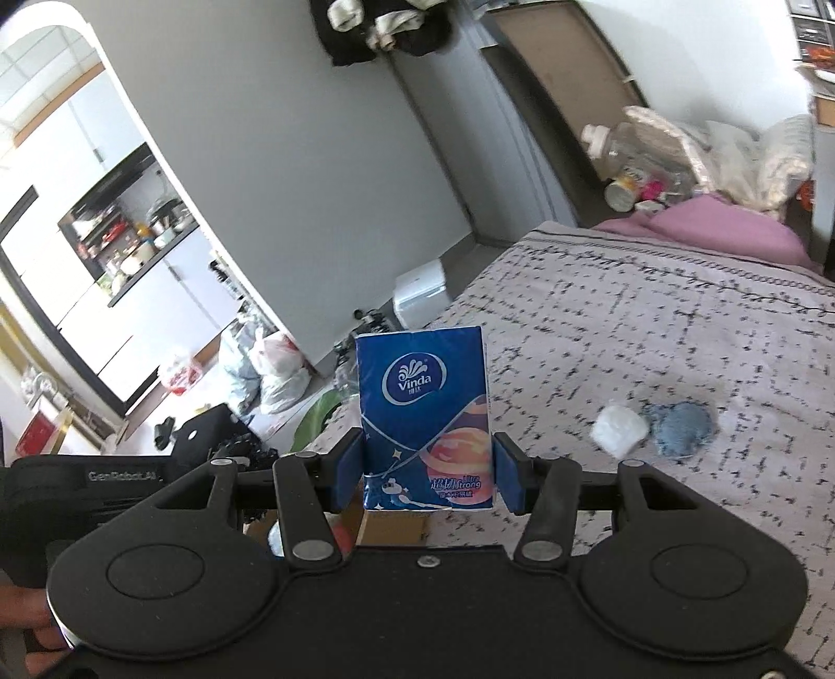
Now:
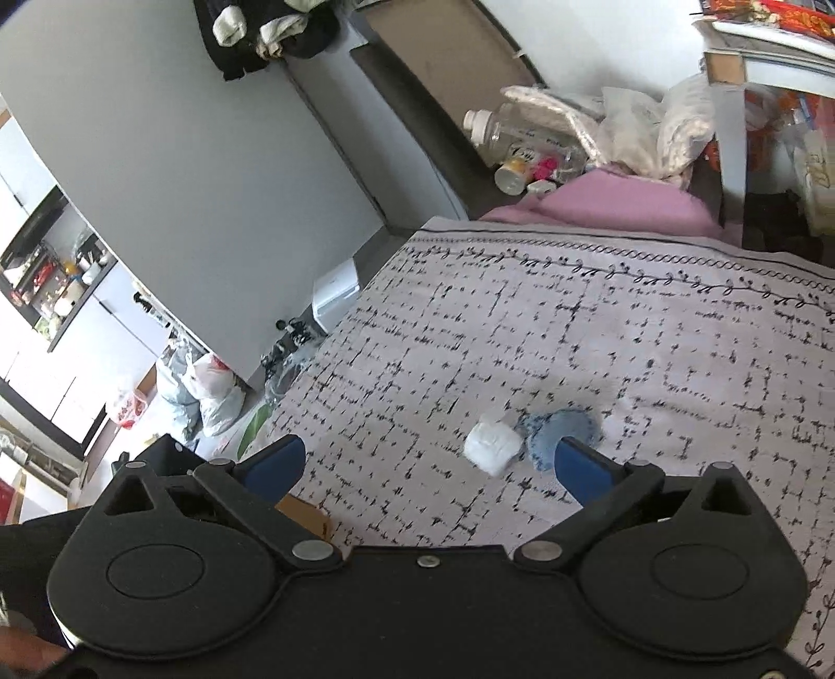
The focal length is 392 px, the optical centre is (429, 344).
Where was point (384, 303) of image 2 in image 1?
[501, 293]
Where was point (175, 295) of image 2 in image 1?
[257, 269]
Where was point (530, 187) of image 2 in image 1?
[639, 205]
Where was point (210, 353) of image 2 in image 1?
[281, 331]
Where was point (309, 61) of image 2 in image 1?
[418, 60]
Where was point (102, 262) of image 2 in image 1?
[178, 229]
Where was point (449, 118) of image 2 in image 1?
[569, 129]
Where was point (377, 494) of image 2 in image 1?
hidden
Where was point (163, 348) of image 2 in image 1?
[229, 320]
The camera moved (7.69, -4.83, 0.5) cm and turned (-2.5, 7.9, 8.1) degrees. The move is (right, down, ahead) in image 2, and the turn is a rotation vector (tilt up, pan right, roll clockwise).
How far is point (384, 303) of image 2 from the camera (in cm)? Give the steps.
Match in image 1: (501, 293)
Lens distortion: small
Corrected for the turn = (501, 293) rotated by (2.5, -7.9, -8.1) degrees = (438, 271)
Shift in x = 438 - 384 = 54 px
Pixels from centre = 438 - 429 = 9 px
Depth = (focal length * move right - pixels from centre * move ahead) / shift = (392 * 7.69 - 9 * 0.5) / 54 = (3014.48 - 4.5) / 54 = 3009.98 / 54 = 55.7 cm
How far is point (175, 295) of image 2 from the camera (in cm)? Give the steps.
Match in image 1: (257, 269)
Lens distortion: too large to triangulate
Depth ≈ 112.0 cm
